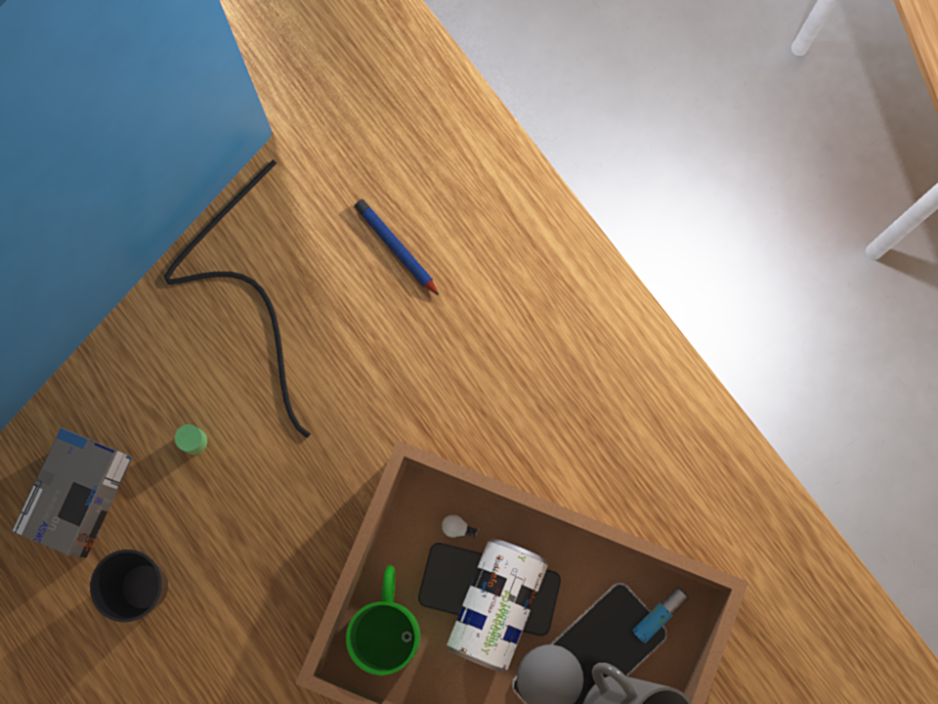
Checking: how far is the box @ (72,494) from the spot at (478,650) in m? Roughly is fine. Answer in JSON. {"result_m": 0.4}
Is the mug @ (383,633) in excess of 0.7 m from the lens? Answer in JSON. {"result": true}
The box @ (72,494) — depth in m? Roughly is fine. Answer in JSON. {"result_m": 1.3}
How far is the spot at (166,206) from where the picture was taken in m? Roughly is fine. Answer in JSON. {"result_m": 1.4}
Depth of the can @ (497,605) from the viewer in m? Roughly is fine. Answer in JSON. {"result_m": 1.3}
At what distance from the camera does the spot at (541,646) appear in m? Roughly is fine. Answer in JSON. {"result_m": 1.3}
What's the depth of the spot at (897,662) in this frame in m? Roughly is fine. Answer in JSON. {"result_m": 1.4}
